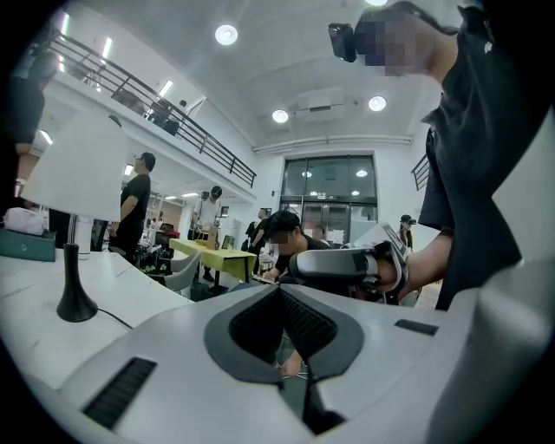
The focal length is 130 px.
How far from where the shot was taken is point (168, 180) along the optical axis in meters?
3.570

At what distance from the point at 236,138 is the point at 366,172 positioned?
4.881 meters

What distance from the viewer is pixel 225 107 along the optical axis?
11.080ft

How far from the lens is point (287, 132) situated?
188.83 inches

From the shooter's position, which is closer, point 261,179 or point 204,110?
point 204,110

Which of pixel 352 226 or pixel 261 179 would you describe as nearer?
pixel 352 226

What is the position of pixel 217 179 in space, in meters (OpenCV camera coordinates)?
(-1.767, -1.247, 3.506)

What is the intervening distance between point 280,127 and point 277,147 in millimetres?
880

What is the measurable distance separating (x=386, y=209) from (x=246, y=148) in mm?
5463

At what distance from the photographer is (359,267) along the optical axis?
0.128m

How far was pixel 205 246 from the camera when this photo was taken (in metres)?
1.570

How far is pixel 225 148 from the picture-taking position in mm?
3736

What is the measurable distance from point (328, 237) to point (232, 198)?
392.4 cm

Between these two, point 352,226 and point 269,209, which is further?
point 269,209

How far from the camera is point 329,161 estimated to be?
463.6 cm

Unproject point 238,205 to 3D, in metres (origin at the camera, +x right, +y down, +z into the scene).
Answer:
(-1.746, -0.739, 5.525)

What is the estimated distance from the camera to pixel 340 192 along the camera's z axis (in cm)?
427.1
